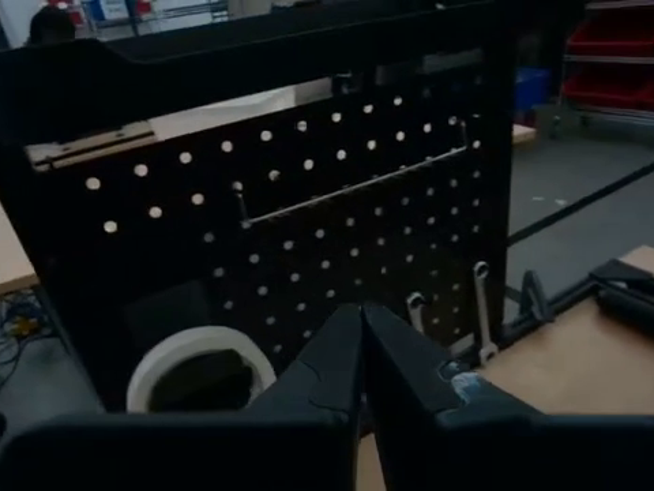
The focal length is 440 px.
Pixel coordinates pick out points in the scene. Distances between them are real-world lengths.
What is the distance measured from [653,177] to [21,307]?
11.756 ft

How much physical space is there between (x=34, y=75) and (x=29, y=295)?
224.9 centimetres

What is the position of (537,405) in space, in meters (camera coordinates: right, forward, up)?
(0.241, 0.503, -0.183)

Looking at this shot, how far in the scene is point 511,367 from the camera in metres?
0.558

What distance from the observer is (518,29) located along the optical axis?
0.999 feet

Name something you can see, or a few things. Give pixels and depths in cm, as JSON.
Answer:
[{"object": "tape roll", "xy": [202, 375], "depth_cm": 28.0}]

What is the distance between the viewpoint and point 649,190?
2610 millimetres

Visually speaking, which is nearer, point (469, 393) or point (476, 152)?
point (469, 393)

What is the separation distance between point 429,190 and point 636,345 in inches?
14.37

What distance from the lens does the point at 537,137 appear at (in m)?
3.604

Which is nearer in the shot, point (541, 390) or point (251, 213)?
point (251, 213)

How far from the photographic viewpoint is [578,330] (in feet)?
1.965

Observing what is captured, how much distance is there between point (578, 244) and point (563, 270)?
26.7 cm

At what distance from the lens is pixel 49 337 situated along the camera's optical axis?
1.996 m

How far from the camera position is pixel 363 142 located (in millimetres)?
386

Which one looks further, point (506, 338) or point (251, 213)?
point (506, 338)

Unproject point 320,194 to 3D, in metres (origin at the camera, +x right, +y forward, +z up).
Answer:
(-0.006, 0.381, 0.044)

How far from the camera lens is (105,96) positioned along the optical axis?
0.196 meters
